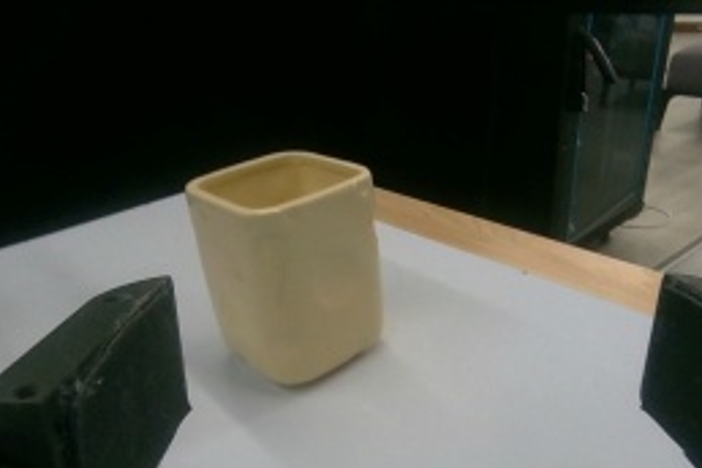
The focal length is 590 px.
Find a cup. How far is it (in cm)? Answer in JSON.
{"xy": [281, 208], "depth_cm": 28.2}
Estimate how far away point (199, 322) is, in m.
0.417
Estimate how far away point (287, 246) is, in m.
0.292
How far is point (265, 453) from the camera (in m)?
0.299
